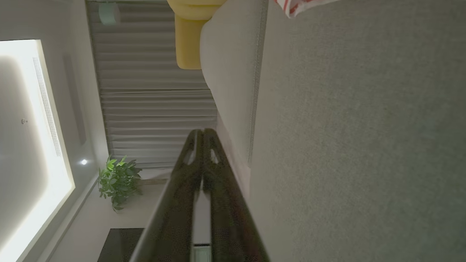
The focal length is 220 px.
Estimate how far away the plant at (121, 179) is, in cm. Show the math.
Physical span ≈ 70.1 cm
Endpoints: (100, 196), (137, 168)
Span in pixels = sqrt((137 - 100)^2 + (196 - 168)^2) = 46 px
Distance from the camera = focal length * physical span / span in pixels = 220 * 70.1 / 46 = 335.3 cm
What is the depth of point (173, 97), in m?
3.74
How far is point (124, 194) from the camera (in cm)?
334.2
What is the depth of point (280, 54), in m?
0.29
